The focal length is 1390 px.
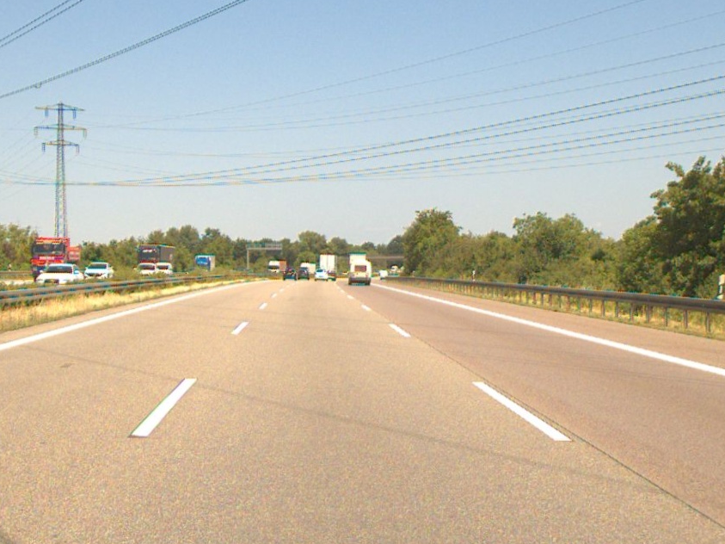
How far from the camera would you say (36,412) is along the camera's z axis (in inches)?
561

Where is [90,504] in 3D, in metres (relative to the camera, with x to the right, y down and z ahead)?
(-1.74, 1.42, 8.89)

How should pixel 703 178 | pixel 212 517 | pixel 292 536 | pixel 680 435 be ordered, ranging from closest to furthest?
1. pixel 292 536
2. pixel 212 517
3. pixel 680 435
4. pixel 703 178

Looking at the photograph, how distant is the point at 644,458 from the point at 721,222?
1466 inches

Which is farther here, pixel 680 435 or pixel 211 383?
pixel 211 383

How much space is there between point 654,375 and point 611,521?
38.8 ft

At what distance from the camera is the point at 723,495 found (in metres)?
9.59

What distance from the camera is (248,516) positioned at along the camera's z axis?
28.4ft

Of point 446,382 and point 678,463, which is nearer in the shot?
point 678,463

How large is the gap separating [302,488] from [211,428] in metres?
3.49

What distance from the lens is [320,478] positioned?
10.3 metres

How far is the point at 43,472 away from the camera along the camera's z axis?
1016 cm

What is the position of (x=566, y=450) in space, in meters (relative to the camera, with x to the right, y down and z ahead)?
(1.72, 1.44, 11.82)

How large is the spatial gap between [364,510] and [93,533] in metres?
1.74

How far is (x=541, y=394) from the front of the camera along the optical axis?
55.8 ft

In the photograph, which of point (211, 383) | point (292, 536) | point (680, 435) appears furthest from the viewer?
point (211, 383)

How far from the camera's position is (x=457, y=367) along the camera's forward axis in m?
21.4

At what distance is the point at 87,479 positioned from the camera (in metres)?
9.84

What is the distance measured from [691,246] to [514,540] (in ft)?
140

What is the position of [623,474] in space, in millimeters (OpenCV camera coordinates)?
(1949, 1448, 10466)

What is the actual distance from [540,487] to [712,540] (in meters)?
2.10

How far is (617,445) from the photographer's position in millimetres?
12106

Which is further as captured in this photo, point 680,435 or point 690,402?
point 690,402
